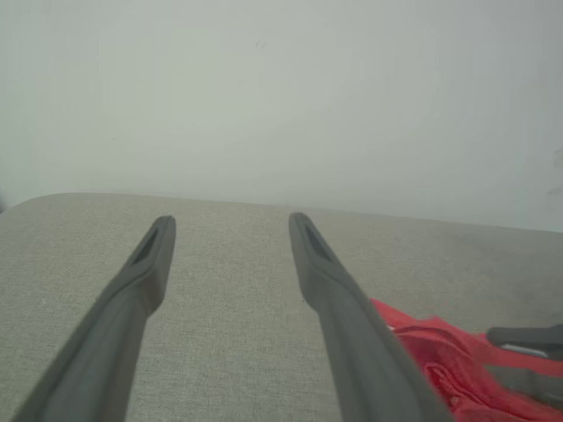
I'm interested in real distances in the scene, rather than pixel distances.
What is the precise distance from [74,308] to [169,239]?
25.3 cm

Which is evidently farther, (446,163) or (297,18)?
(446,163)

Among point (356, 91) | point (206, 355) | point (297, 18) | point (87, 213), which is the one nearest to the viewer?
point (206, 355)

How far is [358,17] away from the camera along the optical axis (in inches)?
21.30

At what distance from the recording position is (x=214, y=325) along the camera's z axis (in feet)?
0.883

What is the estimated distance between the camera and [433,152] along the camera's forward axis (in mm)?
683

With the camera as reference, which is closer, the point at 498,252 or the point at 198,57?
the point at 498,252

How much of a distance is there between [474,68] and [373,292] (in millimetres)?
541

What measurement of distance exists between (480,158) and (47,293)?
843 mm

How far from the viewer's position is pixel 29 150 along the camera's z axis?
0.618 meters

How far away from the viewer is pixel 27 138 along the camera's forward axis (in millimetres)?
602

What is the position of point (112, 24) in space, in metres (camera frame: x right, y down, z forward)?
(-0.329, -0.367, 0.505)

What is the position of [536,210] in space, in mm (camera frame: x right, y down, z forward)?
(641, -1, 779)

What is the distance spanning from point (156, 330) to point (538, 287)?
1.513ft

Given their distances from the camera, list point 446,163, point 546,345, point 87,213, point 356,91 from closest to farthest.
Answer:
point 546,345 < point 87,213 < point 356,91 < point 446,163

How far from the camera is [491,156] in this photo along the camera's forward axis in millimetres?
697

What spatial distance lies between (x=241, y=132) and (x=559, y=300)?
57.2cm

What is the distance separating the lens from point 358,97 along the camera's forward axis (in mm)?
611

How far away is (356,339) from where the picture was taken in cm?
6.4

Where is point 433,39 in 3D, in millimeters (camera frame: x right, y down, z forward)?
(292, -332, 569)

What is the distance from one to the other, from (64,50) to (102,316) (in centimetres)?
70.4

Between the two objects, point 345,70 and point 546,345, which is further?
point 345,70

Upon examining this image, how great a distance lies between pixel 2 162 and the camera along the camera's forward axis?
0.628m
